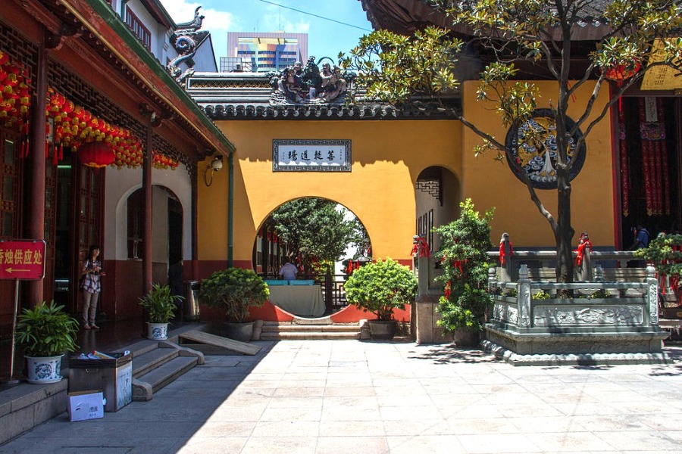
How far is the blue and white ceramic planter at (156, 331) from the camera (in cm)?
783.6
